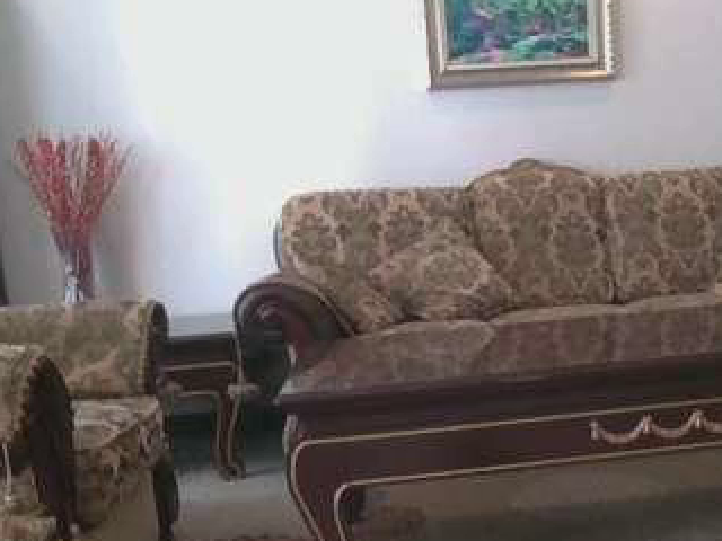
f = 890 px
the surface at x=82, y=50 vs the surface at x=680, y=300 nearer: The surface at x=680, y=300.
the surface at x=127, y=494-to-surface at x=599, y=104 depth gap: 1.70 m.
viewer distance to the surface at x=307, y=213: 3.52 m.
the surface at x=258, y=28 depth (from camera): 3.78 m.
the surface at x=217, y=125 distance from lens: 3.80 m.
